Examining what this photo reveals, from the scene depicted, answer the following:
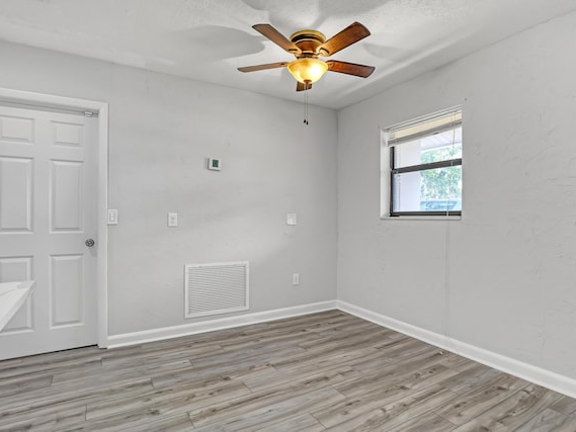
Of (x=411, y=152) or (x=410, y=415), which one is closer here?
(x=410, y=415)

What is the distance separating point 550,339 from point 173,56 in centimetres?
351

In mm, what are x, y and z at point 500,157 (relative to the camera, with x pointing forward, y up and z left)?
(2594, 442, -1598)

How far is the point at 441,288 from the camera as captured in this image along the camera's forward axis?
3033mm

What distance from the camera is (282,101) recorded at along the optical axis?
12.7 ft

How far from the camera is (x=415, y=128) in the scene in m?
3.34

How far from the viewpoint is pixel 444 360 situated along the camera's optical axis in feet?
8.97

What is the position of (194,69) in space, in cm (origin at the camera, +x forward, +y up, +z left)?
(311, 133, 84)

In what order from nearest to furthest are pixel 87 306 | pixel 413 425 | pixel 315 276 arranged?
pixel 413 425, pixel 87 306, pixel 315 276

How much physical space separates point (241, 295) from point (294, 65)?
7.49ft

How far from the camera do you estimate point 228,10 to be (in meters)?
2.23

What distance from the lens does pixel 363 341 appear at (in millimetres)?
3144

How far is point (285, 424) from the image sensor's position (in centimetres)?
191

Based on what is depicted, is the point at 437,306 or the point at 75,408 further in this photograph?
the point at 437,306

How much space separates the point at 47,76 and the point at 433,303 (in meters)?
3.77

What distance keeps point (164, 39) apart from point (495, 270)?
3063 mm

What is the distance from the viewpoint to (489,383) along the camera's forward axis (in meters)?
2.36

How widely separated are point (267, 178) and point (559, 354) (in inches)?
112

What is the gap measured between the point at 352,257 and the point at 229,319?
1555 mm

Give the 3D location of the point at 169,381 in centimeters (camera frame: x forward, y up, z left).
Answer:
(238, -115, 82)

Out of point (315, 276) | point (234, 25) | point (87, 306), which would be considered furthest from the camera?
point (315, 276)

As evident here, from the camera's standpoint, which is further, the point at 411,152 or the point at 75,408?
the point at 411,152

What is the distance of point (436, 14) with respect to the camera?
7.40ft
